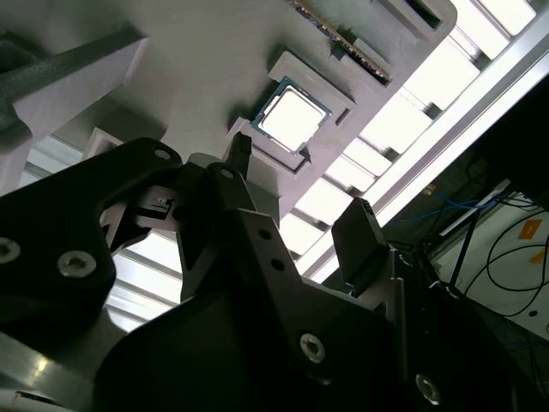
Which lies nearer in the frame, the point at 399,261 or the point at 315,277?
the point at 399,261

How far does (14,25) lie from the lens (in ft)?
0.631

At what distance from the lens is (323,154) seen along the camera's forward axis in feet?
0.789

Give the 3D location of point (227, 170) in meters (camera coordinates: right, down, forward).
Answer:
(-0.016, -0.012, 0.117)

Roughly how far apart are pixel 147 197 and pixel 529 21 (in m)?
0.241

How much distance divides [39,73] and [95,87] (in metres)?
0.049

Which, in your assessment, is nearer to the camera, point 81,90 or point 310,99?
point 81,90

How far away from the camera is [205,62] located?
20.4cm

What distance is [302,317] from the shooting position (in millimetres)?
70

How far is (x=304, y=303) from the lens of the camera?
0.074 metres

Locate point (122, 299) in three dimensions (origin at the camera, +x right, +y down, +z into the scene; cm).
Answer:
(-14.9, 9.4, 33.3)

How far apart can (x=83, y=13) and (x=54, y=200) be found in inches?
6.62

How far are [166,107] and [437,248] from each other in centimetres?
132.6

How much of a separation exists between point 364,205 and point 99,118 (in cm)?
18.3

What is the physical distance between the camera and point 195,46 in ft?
0.654

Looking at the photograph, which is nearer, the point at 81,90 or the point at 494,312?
the point at 81,90

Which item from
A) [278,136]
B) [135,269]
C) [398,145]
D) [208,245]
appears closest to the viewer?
[208,245]

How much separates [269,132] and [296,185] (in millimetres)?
53

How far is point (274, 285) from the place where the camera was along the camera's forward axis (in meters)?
0.074

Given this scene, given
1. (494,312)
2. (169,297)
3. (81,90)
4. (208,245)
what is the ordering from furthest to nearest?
(494,312), (169,297), (81,90), (208,245)

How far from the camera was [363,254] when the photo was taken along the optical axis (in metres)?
0.129

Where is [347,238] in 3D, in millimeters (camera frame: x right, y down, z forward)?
(31, 14, 143)

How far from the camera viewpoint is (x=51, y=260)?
6.1 cm
